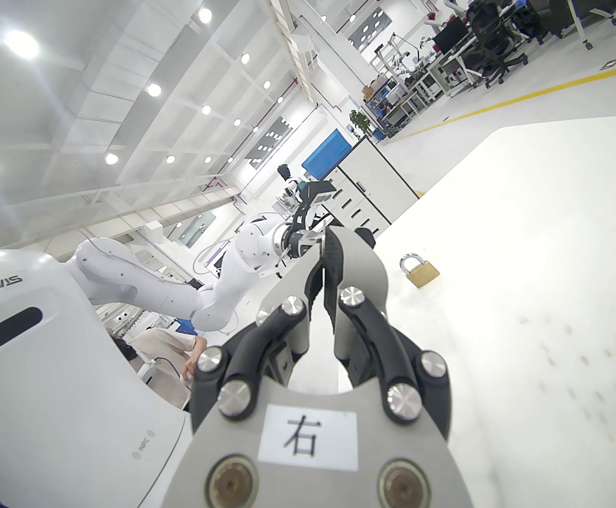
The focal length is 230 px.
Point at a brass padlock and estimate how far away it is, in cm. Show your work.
Pixel: (424, 272)
Endpoints: (408, 278), (425, 260)
Apparent span = sqrt((425 - 408)**2 + (278 - 260)**2) = 25 px
True span ~ 4.0 cm
Depth = focal length * true span / apparent span = 230 * 4.0 / 25 = 36.8 cm
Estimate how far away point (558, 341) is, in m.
0.19
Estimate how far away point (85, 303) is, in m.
0.37
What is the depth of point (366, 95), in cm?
480.1
